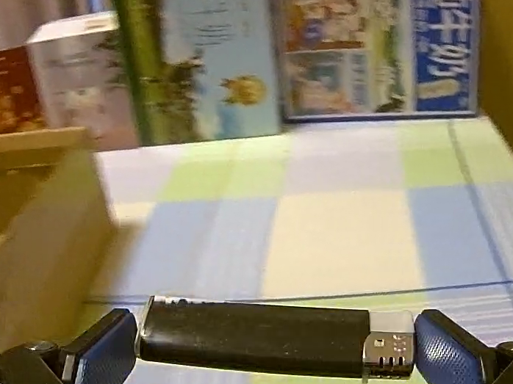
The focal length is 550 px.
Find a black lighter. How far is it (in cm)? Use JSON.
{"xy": [269, 335], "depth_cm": 13.8}
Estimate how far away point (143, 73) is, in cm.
72.6
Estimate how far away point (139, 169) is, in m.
0.731
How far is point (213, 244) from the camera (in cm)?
56.5
